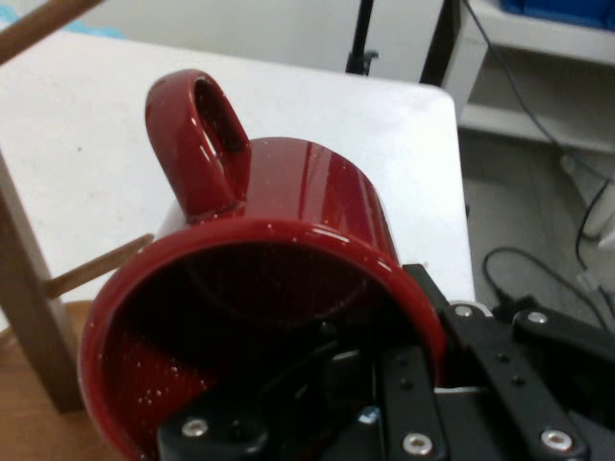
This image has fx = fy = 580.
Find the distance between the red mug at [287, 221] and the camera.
~0.125 m
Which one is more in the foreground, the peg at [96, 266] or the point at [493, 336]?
the point at [493, 336]
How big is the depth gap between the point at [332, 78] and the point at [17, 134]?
~0.128 m
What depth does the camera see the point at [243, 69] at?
~0.686 m
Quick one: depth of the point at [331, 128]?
~0.635 m
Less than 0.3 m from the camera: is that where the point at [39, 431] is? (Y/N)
N
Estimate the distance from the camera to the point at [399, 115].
~0.663 m
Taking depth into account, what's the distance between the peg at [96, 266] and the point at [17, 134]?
~0.343 m
